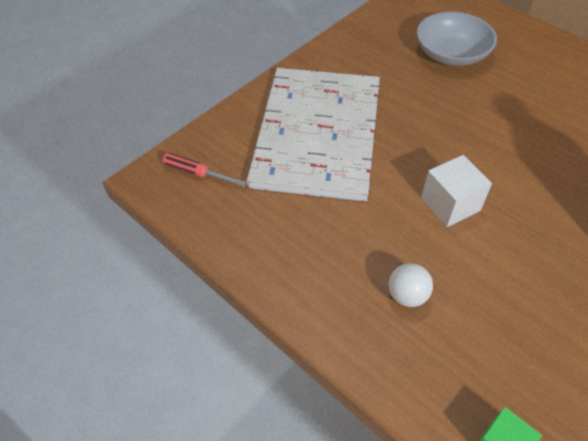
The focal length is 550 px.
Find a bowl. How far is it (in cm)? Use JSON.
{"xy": [456, 38], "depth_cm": 75.5}
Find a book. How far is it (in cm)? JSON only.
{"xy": [317, 135], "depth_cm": 63.9}
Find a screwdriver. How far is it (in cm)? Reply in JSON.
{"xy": [195, 168], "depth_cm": 60.9}
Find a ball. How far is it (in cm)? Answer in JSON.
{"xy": [411, 285], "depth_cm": 49.2}
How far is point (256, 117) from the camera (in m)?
0.675
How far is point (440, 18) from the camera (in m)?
0.752
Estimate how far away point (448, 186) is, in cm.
54.9
